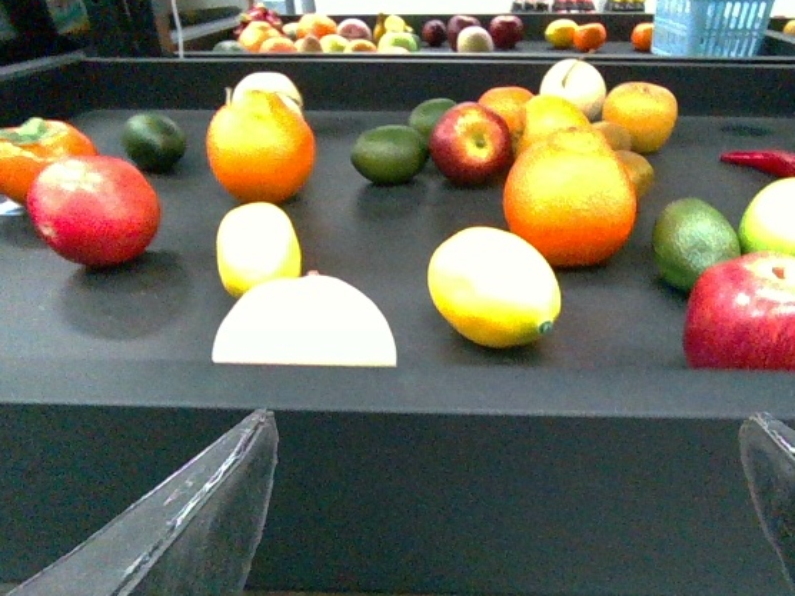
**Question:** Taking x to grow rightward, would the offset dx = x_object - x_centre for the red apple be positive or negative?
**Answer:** positive

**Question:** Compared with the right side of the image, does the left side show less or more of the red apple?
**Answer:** less

